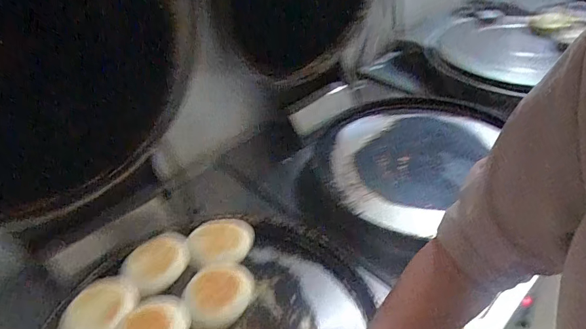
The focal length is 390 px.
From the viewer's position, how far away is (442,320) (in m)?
0.391

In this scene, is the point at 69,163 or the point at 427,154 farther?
the point at 427,154

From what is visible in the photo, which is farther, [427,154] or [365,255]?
[427,154]

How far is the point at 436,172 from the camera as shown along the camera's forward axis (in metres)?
1.019

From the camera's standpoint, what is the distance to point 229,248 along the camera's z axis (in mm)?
776

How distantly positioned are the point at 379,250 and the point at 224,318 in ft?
1.054

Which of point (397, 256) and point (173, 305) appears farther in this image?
point (397, 256)

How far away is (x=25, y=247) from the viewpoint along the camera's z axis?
0.743 meters

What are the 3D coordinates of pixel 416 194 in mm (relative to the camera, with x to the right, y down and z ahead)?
(327, 79, 1036)

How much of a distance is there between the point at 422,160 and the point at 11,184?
2.902 feet

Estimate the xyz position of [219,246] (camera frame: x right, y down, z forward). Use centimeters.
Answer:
(-14.5, 16.2, 77.7)

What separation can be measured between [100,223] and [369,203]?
0.594 meters

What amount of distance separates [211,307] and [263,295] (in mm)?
92

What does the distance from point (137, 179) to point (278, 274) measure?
374 mm

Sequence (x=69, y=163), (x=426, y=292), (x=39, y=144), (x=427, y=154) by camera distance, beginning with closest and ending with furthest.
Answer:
(x=426, y=292)
(x=39, y=144)
(x=69, y=163)
(x=427, y=154)

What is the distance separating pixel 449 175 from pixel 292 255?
0.521 meters

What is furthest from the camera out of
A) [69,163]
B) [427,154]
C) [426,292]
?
[427,154]

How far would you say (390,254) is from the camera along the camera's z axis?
2.523ft

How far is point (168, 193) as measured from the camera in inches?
37.40

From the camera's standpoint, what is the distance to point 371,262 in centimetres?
76.4

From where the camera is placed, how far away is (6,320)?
2.459 feet

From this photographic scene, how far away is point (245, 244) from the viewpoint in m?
0.776

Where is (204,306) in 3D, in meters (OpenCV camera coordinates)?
(-0.152, 0.245, 0.675)
